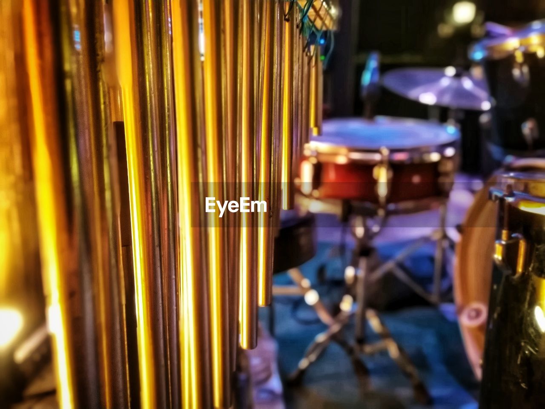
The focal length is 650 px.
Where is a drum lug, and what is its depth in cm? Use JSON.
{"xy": [508, 239], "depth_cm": 103.9}
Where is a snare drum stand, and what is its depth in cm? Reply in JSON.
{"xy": [362, 321], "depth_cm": 163.3}
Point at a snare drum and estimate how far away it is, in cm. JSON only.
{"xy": [379, 160], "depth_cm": 145.6}
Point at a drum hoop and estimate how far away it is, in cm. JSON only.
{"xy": [376, 155], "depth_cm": 145.6}
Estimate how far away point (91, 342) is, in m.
0.761
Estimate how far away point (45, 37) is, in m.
0.718
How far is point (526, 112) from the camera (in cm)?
147.5
